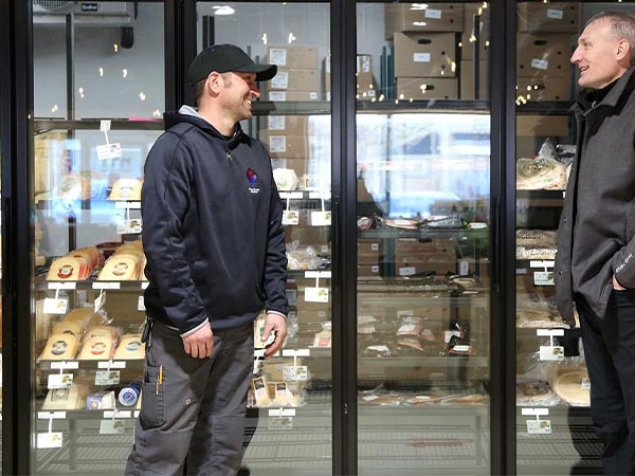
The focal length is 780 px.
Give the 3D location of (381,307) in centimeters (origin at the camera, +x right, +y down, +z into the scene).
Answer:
(34, 37, 414)

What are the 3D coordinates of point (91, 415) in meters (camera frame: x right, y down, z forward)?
(-1.07, 0.84, 3.79)

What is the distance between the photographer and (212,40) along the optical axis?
3.99 metres

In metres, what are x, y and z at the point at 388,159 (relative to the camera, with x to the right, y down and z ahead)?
(0.38, -0.42, 4.19)

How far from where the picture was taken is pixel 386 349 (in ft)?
13.4

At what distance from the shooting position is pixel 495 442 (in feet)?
12.0

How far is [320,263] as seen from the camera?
3.94 meters

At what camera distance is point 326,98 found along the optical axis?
400 centimetres

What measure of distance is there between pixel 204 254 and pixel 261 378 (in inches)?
53.5

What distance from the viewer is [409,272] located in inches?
164

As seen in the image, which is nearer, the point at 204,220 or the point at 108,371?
the point at 204,220

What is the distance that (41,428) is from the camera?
3.84 metres

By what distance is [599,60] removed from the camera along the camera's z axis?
2815mm

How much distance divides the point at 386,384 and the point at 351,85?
5.17ft

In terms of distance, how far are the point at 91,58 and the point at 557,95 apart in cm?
243

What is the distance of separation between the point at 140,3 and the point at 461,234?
2035 mm

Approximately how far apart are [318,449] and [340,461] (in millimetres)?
238

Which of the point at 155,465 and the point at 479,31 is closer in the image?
the point at 155,465

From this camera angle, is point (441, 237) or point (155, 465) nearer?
point (155, 465)

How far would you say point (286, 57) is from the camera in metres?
4.02

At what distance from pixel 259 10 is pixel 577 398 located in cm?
251
